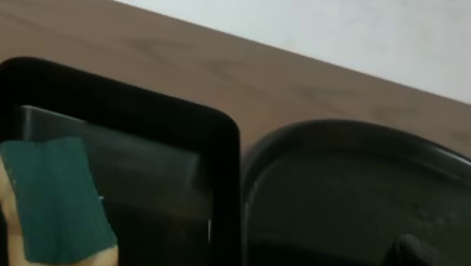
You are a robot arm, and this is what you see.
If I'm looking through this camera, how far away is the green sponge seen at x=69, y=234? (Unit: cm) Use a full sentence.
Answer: The distance from the camera to the green sponge seen at x=69, y=234 is 25.2 cm.
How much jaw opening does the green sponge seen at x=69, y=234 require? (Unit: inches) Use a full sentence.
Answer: Side to side, the width of the green sponge seen at x=69, y=234 is about 1.8 in.
